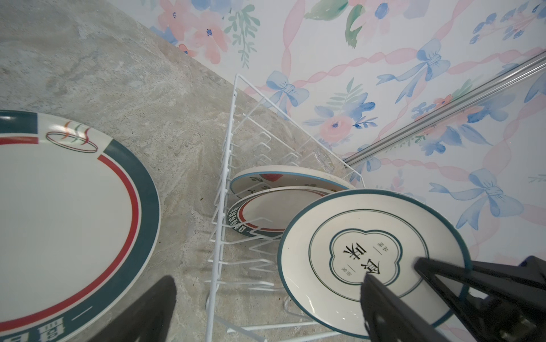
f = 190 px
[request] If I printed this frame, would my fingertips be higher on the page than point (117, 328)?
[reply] yes
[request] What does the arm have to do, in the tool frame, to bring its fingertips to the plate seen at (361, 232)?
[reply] 9.9 cm right, 5.1 cm down, 9.1 cm forward
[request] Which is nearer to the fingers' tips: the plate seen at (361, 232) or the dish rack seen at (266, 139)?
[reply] plate
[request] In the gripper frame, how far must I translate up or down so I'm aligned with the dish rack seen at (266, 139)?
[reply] 5.7 cm down
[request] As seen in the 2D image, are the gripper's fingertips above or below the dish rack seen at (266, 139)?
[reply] below
